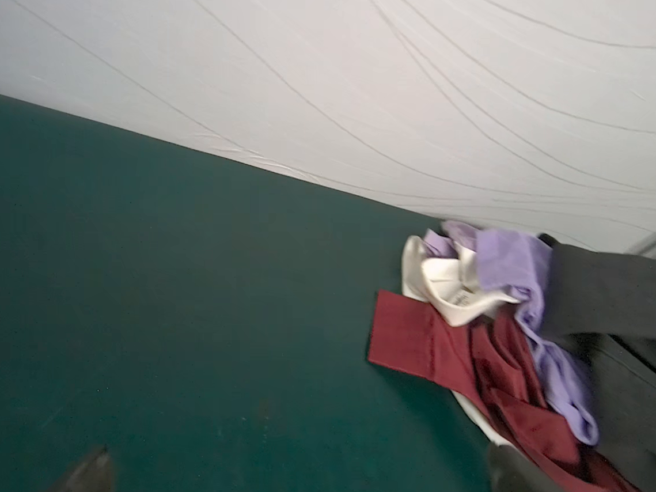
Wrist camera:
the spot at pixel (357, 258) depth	48 centimetres.
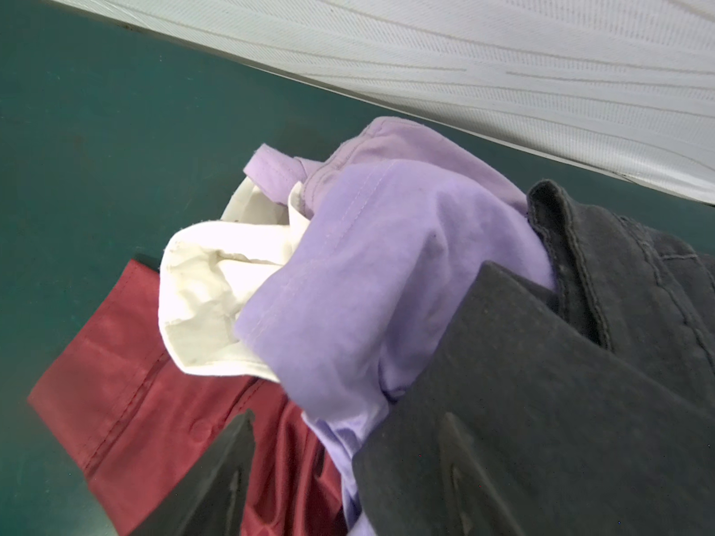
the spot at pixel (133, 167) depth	20 centimetres.
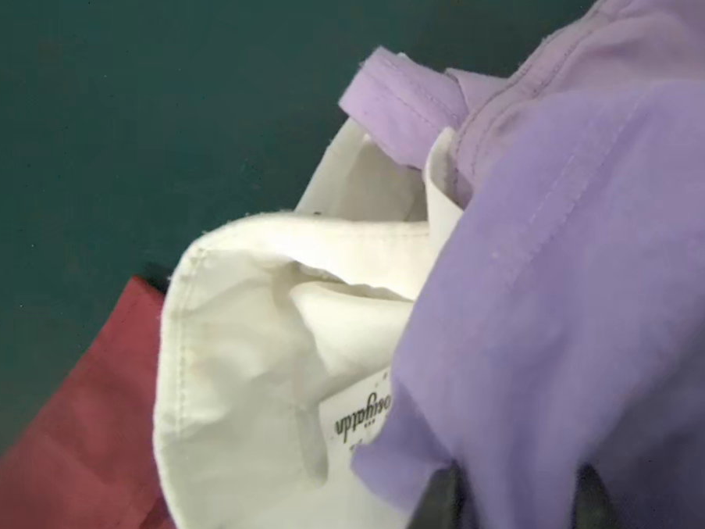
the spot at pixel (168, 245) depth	21 centimetres.
